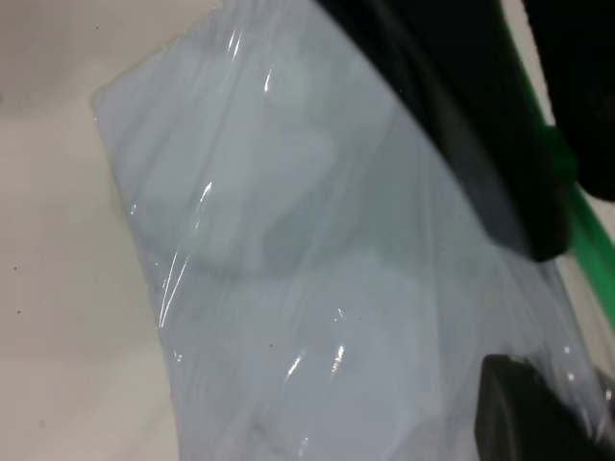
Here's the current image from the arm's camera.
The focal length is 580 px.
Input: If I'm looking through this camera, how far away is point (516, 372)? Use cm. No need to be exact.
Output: Roughly 11 cm.
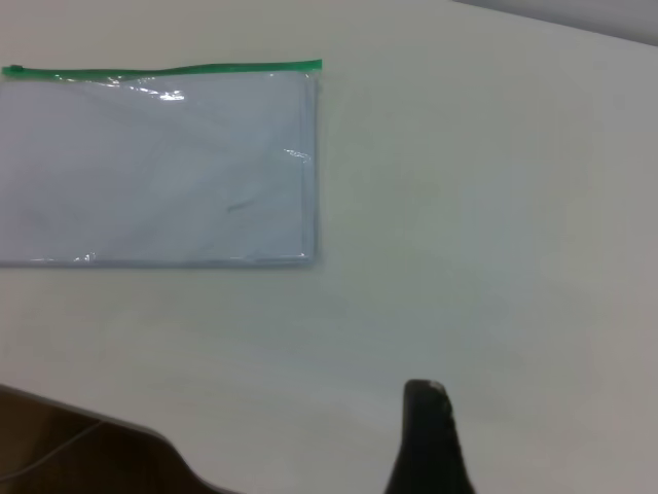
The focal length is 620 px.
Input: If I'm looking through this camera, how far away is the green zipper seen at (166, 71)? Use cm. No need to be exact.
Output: Roughly 64 cm.
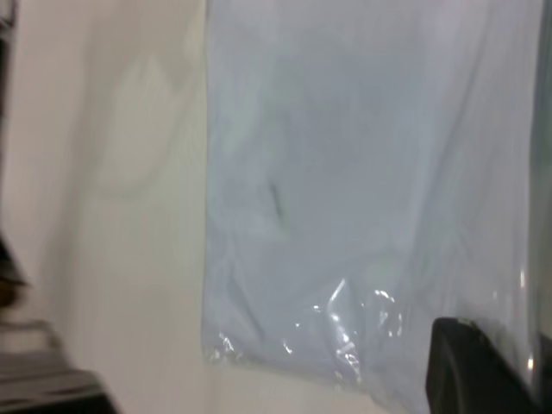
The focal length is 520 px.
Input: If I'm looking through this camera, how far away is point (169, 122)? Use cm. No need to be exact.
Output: Roughly 33 cm.
